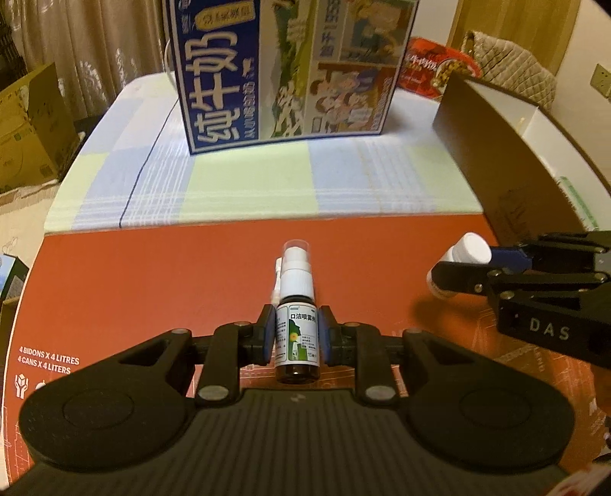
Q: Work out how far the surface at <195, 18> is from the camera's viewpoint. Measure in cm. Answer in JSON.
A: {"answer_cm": 19.7}
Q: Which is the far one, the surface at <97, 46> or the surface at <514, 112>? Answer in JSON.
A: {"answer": "surface at <97, 46>"}
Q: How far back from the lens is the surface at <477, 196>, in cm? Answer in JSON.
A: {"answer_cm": 33.2}
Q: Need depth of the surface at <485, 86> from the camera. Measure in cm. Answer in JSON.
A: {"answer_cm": 35.5}
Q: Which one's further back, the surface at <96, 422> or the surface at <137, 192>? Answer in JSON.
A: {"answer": "surface at <137, 192>"}
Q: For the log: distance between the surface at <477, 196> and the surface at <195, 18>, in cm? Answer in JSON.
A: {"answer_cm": 40.1}
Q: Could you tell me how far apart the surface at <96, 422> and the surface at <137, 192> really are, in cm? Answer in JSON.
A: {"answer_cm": 31.3}
